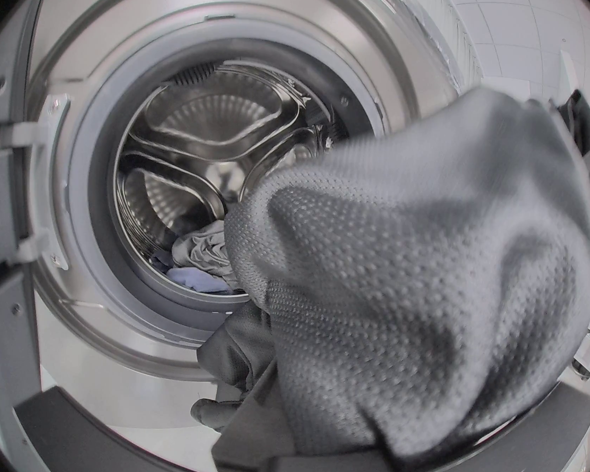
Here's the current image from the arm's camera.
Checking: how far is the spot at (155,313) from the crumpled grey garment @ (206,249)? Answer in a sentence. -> They're about 15.6 centimetres apart.
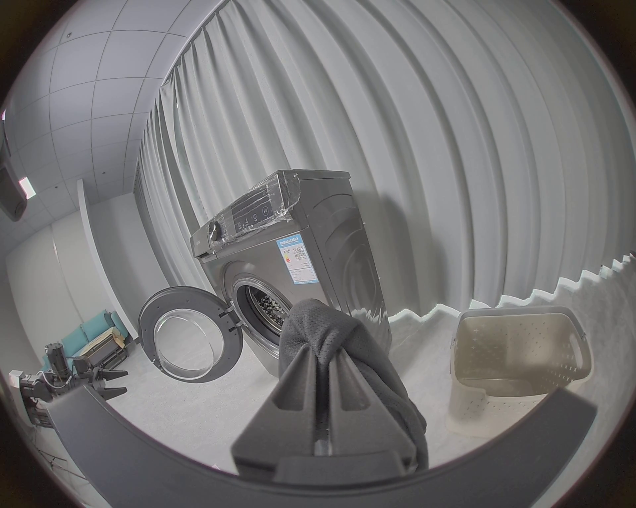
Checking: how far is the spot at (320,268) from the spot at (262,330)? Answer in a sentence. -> They're about 49.8 centimetres apart.
